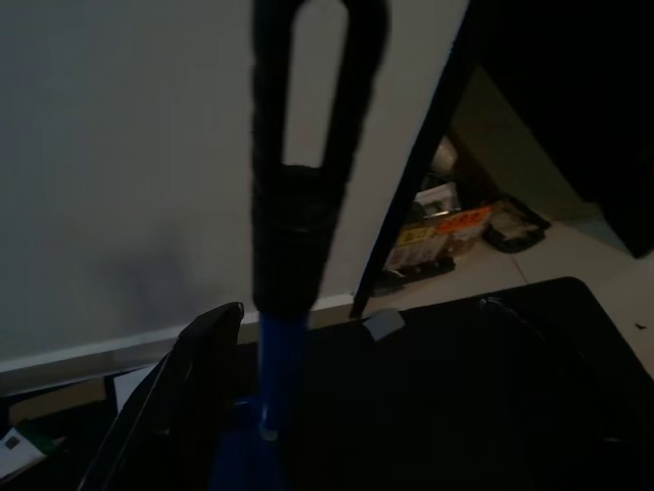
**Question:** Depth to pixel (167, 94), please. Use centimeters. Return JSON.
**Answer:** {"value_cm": 35.0}

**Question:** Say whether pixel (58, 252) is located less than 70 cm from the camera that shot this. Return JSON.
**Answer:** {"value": true}

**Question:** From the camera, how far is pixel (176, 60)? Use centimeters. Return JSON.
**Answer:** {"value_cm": 32.9}

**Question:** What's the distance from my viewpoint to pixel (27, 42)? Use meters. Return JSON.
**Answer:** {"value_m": 0.289}

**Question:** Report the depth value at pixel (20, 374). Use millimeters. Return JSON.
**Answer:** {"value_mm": 629}

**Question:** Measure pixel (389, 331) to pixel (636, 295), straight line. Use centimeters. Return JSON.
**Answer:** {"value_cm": 61.2}

